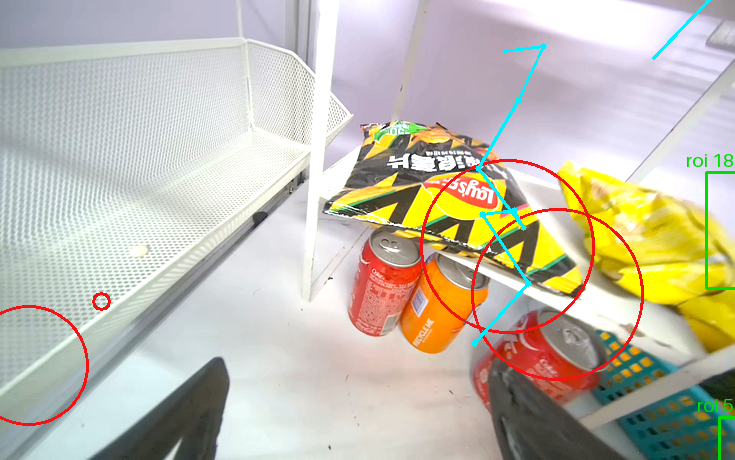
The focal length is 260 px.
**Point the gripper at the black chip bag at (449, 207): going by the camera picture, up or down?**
up

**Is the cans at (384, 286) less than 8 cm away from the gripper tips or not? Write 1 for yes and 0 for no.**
0

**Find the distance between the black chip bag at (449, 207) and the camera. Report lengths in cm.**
approx. 18.0 cm

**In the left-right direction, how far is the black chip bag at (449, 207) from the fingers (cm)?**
6.4 cm right

